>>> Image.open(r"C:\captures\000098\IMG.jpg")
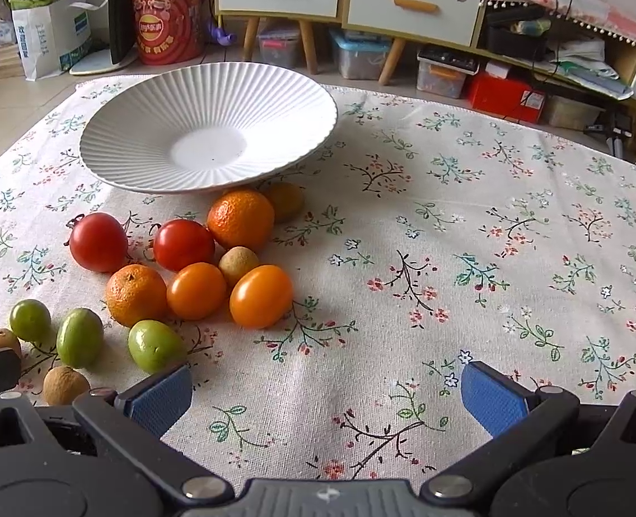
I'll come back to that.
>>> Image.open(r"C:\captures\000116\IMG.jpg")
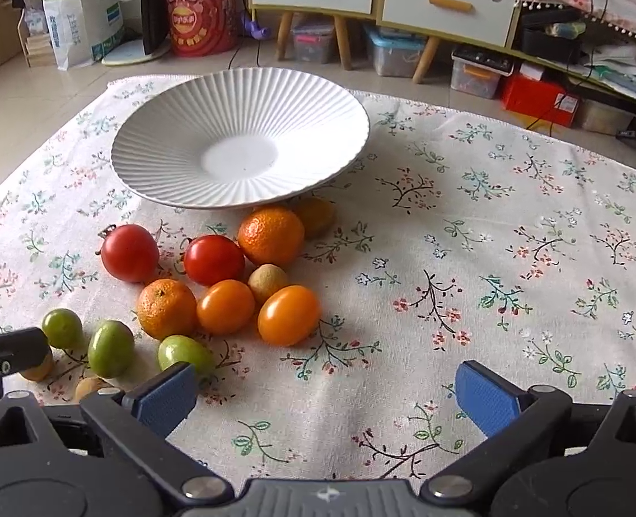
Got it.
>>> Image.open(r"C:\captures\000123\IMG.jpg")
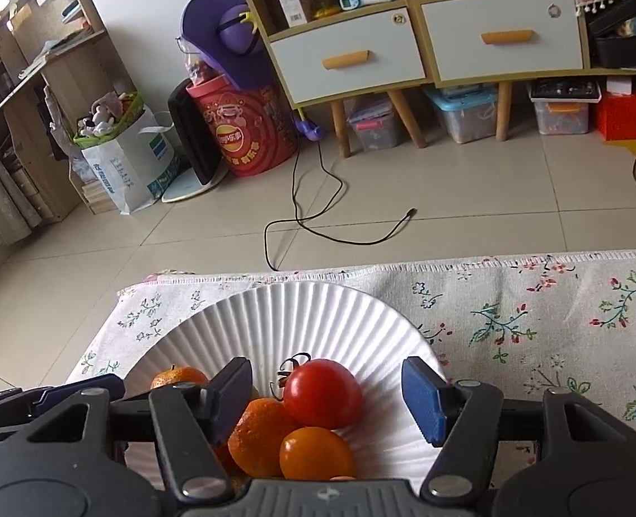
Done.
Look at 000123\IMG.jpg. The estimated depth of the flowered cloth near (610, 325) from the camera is 19.3 cm.
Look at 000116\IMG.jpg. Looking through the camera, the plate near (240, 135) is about 36.2 cm away.
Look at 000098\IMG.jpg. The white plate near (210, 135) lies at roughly 34.7 cm from the camera.
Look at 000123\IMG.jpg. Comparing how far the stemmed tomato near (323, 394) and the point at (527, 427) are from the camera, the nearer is the point at (527, 427).
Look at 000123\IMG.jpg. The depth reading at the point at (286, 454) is 16.5 cm.
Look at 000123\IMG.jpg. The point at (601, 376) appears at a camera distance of 17.6 cm.
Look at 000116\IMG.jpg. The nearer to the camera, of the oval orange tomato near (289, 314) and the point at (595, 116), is the oval orange tomato near (289, 314).
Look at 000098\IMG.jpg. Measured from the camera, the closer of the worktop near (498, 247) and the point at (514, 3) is the worktop near (498, 247).
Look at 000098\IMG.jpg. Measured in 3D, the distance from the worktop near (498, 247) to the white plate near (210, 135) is 25.5 cm.
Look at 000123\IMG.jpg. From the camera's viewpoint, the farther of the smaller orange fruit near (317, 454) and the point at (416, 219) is the point at (416, 219).
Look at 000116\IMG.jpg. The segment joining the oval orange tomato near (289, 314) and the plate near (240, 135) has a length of 20.6 cm.
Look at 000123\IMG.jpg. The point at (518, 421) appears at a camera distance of 7.9 cm.
